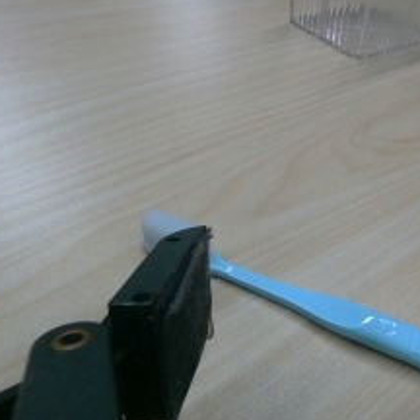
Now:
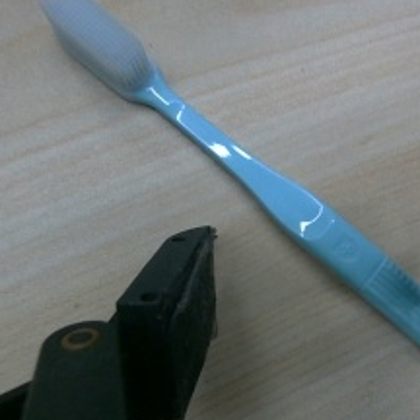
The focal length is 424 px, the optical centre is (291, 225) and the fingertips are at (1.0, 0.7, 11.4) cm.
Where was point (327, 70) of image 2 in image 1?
[327, 232]
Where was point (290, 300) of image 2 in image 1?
[356, 385]
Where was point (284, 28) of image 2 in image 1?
[289, 217]
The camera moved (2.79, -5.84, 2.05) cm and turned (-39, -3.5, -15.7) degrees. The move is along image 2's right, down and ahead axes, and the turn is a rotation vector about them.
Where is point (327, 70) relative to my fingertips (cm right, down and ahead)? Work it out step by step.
Same point in image 1: (327, 232)
Lens distortion: small
With the camera's turn undone = (327, 232) rotated by (39, 3.5, 15.7) degrees = (411, -85)
Shift in y = -85 - 70 = -155 px
Pixels from centre = -85 - 225 = -310 px
Depth = (focal length * move down - pixels from centre * move ahead) / shift = (424 * (-5.84) - (-310) * 2.05) / (-155) = (-2476.16 - (-635.5)) / (-155) = -1840.66 / (-155) = 11.9 cm
Right of the camera = (x - centre x) * depth / focal length = (327 - 291) * 11.9 / 424 = 1.0 cm
Down from the camera = (y - centre y) * depth / focal length = (70 - 225) * 11.9 / 424 = -4.4 cm
From the fingertips = (right, down, depth) - fingertips = (1.0, -4.4, 11.9) - (1.0, 0.7, 11.4) = (0.0, -5.1, 0.5) cm
Between the fingers? no
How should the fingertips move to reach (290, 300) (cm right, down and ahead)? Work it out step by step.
Same point in image 1: (356, 385)
Lens distortion: small
With the camera's turn undone = (356, 385) rotated by (39, 3.5, 15.7) degrees = (377, 104)
Shift in y = 104 - 300 = -196 px
Pixels from centre = 104 - 225 = -121 px
Depth = (focal length * move down - pixels from centre * move ahead) / shift = (424 * (-5.84) - (-121) * 2.05) / (-196) = (-2476.16 - (-248.05)) / (-196) = -2228.11 / (-196) = 11.4 cm
Right of the camera = (x - centre x) * depth / focal length = (290 - 291) * 11.4 / 424 = 0.0 cm
Down from the camera = (y - centre y) * depth / focal length = (300 - 225) * 11.4 / 424 = 2.0 cm
From the fingertips = (right, down, depth) - fingertips = (0.0, 2.0, 11.4) - (1.0, 0.7, 11.4) = (-1.0, 1.3, 0.0) cm
Between the fingers? maybe
